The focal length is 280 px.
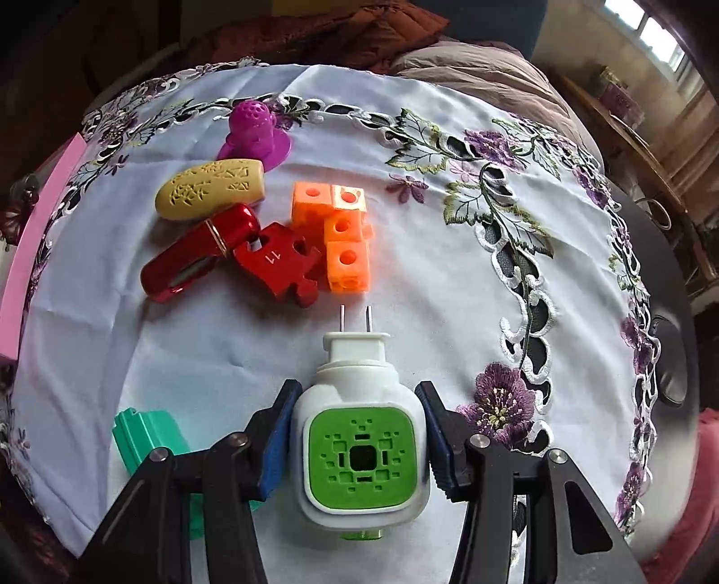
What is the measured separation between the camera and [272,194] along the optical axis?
160mm

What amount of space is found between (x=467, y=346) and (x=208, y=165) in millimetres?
184

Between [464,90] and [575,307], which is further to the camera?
[464,90]

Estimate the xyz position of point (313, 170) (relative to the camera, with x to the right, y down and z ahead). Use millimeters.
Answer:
(-30, -98, 170)

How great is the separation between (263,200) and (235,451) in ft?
0.45

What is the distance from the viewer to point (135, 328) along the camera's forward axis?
0.12 meters

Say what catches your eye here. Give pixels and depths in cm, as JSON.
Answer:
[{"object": "red clip", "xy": [193, 260], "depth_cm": 11.8}, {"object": "green block", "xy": [148, 440], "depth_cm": 7.7}]

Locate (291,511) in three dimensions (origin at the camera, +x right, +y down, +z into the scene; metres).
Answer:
(-0.031, 0.092, 0.102)

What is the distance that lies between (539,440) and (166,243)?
0.834 feet

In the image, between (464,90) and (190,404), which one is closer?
(190,404)

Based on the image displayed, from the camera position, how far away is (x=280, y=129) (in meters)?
0.18

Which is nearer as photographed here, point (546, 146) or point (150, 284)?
point (150, 284)

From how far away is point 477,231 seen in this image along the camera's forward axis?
0.547 feet

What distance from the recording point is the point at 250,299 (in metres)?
0.14

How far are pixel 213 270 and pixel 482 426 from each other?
6.58 inches

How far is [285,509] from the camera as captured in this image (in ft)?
0.33

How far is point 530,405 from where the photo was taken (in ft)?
0.42

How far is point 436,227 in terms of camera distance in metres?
0.16
